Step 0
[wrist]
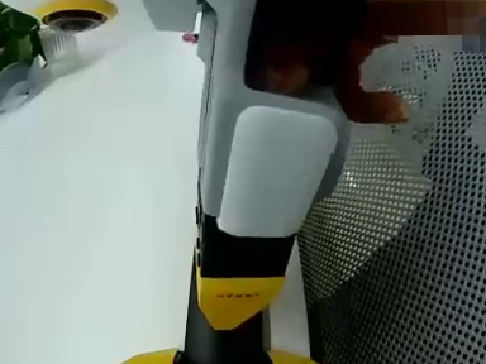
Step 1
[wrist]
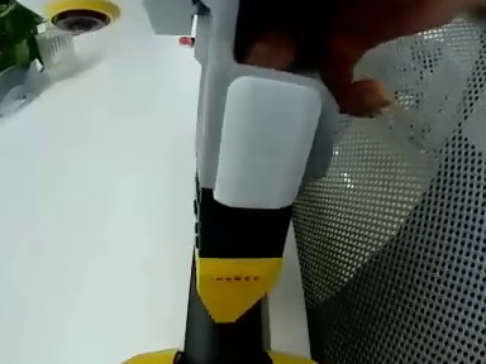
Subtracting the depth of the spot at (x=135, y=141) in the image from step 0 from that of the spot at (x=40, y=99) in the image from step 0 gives 4.8 inches.
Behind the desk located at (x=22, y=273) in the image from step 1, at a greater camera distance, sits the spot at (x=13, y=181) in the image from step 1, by 3.0 inches.
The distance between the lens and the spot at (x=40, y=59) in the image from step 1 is 16.6 inches.
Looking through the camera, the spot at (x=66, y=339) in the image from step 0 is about 4.3 inches away.
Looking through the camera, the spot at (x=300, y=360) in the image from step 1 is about 3.3 inches away.
